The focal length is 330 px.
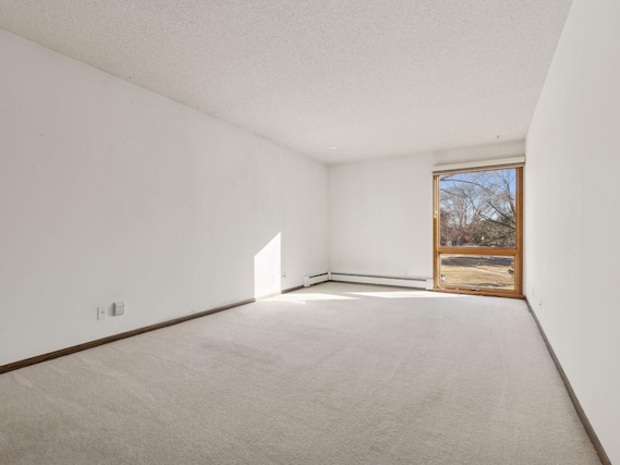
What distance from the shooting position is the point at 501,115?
438 cm

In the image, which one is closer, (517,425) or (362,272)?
(517,425)

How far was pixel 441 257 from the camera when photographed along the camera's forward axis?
20.2 ft

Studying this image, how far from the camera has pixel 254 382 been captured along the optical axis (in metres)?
2.32

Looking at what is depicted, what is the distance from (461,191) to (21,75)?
6.18 meters

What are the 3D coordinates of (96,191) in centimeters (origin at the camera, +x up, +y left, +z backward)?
(39, 204, -304)

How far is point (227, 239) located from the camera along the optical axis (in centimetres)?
455

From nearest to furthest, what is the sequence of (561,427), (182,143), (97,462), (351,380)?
(97,462) → (561,427) → (351,380) → (182,143)

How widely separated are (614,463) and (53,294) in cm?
374

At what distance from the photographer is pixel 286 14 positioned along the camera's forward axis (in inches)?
92.0

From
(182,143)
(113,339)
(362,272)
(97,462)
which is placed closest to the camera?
(97,462)

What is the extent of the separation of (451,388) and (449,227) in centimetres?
430

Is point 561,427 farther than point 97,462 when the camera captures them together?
Yes

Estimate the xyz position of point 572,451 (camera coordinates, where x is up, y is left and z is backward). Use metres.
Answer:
(-1.06, -1.27, -1.64)

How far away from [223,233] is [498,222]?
4.53 metres

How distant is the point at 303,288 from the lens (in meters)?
6.31

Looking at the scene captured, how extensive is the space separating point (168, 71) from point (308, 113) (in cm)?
176

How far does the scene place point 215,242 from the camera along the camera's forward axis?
14.3ft

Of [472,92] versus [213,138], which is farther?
[213,138]

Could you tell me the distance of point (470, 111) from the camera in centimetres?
423

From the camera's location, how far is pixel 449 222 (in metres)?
6.11

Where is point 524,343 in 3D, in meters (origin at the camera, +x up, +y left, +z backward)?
(-1.06, -2.04, -3.22)

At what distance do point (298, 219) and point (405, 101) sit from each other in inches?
117
